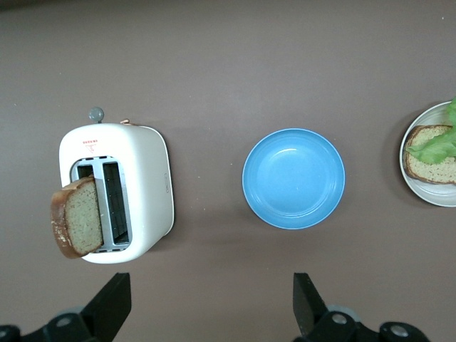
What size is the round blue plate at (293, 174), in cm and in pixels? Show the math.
Physical span ~ 19.5 cm
Opposite edges: (242, 178), (344, 178)
Span in pixels = 344 - 242 = 102 px
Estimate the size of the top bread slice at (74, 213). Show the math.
Physical span ~ 10.2 cm
Opposite edges: (70, 183), (80, 257)
Span in pixels = sqrt((80 - 70)**2 + (257 - 183)**2) = 75 px
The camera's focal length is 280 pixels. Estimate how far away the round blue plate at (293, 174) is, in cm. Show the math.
Depth = focal length * physical span / span in pixels = 280 * 19.5 / 102 = 53.5 cm
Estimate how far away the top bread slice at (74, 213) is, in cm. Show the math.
Depth = focal length * physical span / span in pixels = 280 * 10.2 / 75 = 38.1 cm
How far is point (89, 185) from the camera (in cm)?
41.3
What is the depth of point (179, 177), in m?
0.57
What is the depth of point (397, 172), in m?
0.54
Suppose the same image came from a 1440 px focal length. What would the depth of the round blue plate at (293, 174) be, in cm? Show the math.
Depth = focal length * physical span / span in pixels = 1440 * 19.5 / 102 = 275.3 cm
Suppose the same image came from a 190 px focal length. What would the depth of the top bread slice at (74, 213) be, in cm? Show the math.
Depth = focal length * physical span / span in pixels = 190 * 10.2 / 75 = 25.8 cm
